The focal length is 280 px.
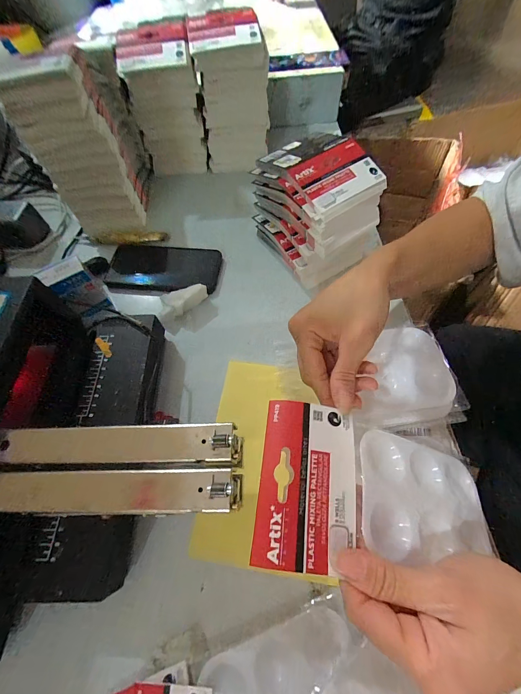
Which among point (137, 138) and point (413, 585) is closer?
point (413, 585)

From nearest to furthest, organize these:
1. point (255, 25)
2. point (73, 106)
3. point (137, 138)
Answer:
point (73, 106), point (255, 25), point (137, 138)

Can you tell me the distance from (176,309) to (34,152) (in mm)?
279

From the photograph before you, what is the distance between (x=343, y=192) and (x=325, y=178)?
26 millimetres

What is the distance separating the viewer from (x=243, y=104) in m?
0.45

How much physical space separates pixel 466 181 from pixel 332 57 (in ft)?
2.82

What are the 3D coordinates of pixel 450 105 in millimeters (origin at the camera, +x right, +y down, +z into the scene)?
(1348, -1714, 2002)

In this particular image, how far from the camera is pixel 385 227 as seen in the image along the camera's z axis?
99.4 cm

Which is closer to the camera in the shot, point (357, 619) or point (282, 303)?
point (357, 619)

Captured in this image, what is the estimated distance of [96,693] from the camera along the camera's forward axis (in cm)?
22.1

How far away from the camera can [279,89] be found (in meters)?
0.53

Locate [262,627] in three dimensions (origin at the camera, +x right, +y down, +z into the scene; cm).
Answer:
(0.2, 22.9, 23.0)

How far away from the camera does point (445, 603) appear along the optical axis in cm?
14.0

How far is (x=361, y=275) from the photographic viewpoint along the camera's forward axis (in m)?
0.21

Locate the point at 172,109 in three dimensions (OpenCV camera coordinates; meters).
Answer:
(-0.138, -0.374, 0.445)

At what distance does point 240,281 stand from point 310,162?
0.562 ft

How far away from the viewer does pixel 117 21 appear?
57.0cm

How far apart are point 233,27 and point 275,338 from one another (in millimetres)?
431

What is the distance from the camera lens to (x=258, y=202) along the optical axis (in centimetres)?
39.1

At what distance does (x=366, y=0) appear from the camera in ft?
2.46

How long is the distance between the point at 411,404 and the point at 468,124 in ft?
3.87

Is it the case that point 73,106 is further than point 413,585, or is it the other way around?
point 73,106

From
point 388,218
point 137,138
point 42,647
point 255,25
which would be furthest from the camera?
point 388,218
